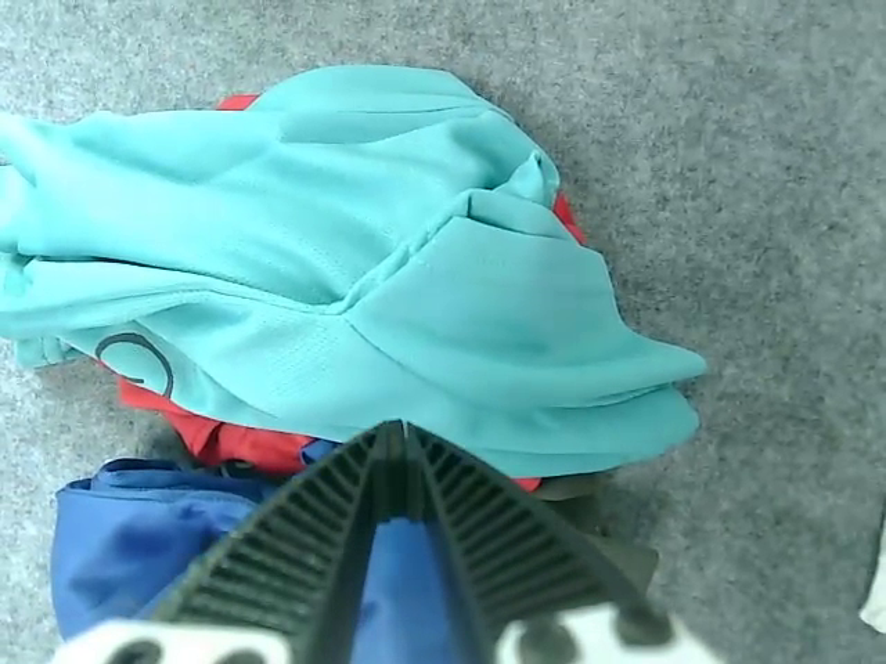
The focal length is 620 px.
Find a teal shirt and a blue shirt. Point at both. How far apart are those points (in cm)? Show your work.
Teal shirt: pixel (345, 264), depth ≈ 17.9 cm
Blue shirt: pixel (123, 552), depth ≈ 22.3 cm
Gap across the image ≈ 12.9 cm
Depth gap = 22.3 - 17.9 = 4.4 cm
Total distance = √(gap across the image² + depth gap²) = √(12.9² + 4.4²) = 13.6 cm
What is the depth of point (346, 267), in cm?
17.9
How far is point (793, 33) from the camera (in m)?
0.27
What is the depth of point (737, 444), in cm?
26.5
